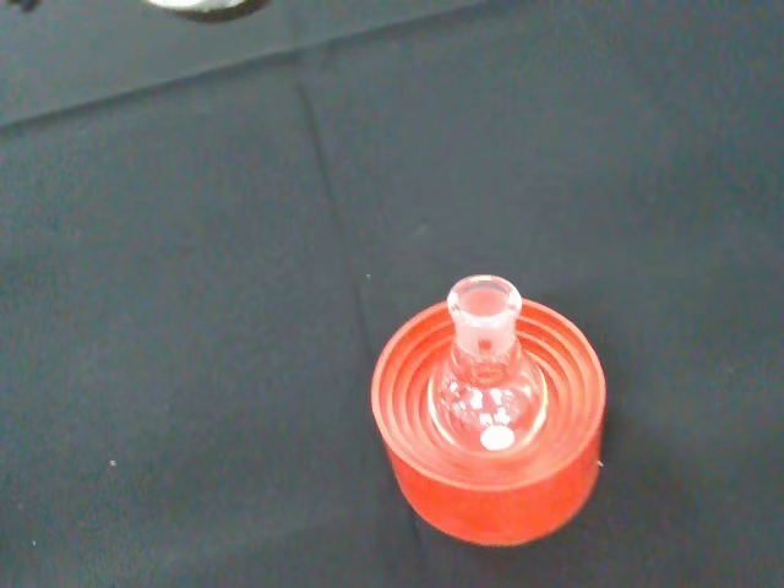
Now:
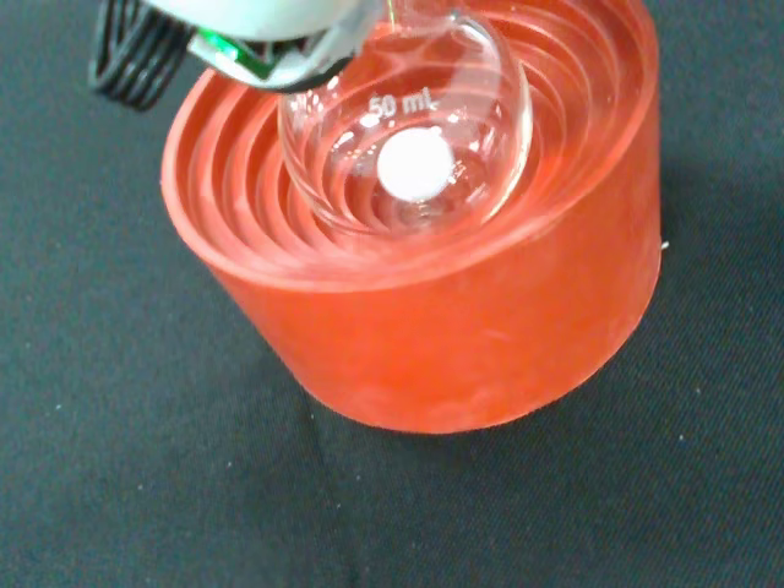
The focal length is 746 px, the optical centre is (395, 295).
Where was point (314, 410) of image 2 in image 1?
[416, 519]
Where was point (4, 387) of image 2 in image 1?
[239, 474]
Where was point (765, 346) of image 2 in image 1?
[641, 524]
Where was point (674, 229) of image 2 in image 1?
[607, 456]
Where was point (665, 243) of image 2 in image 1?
[601, 463]
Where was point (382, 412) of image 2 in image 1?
[457, 530]
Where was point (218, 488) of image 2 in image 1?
[365, 552]
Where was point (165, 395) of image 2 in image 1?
[335, 495]
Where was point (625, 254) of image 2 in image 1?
[581, 478]
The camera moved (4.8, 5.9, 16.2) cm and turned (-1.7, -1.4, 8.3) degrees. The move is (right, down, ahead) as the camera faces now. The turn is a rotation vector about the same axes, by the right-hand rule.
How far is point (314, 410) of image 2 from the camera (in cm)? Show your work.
Same point in image 1: (416, 519)
Lens distortion: small
With the camera's turn undone = (416, 519) rotated by (1.7, 1.4, -8.3) degrees = (464, 489)
Shift in x = 464 - 314 = 150 px
Pixels from centre = 464 - 395 = 69 px
Depth = (focal length * move right - pixels from centre * move ahead) / shift = (746 * 4.8 - 69 * 16.2) / 150 = (3580.8 - 1117.8) / 150 = 2463 / 150 = 16.4 cm
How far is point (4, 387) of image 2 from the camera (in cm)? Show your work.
Same point in image 1: (239, 474)
Lens distortion: small
With the camera's turn undone = (239, 474) rotated by (1.7, 1.4, -8.3) degrees = (284, 469)
Shift in x = 284 - 4 = 280 px
Pixels from centre = 284 - 395 = -111 px
Depth = (focal length * move right - pixels from centre * move ahead) / shift = (746 * 4.8 - (-111) * 16.2) / 280 = (3580.8 - (-1798.2)) / 280 = 5379 / 280 = 19.2 cm
